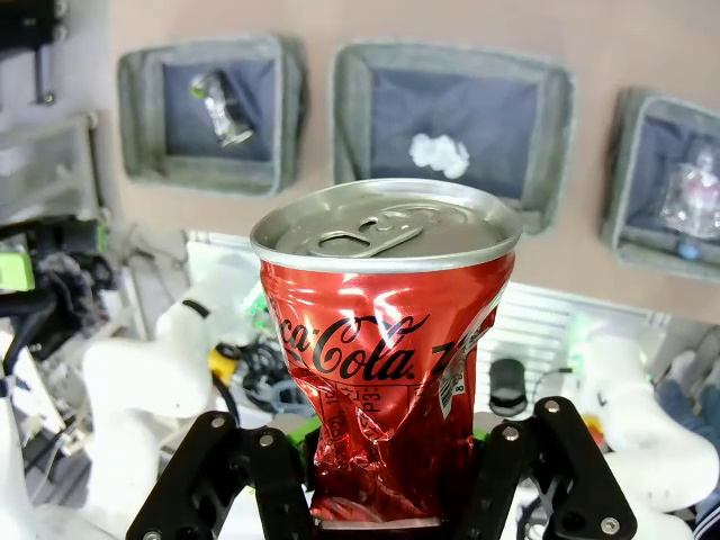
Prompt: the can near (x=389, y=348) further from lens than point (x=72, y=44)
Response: No

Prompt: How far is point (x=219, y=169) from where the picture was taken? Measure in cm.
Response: 61.2 cm

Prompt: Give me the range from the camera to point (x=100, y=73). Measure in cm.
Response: 150.5 cm

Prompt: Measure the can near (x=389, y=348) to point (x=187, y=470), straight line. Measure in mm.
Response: 61 mm

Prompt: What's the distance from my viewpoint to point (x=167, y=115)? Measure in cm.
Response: 59.3 cm

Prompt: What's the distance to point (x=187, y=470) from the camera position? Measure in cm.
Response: 9.2 cm

